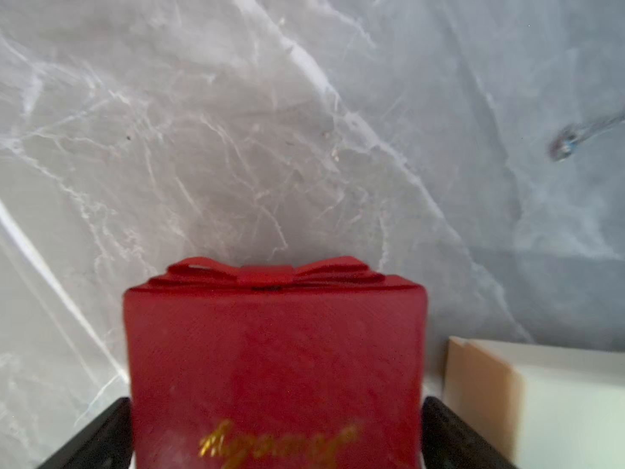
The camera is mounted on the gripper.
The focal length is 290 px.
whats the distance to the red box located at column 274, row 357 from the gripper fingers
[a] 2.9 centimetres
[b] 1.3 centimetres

a

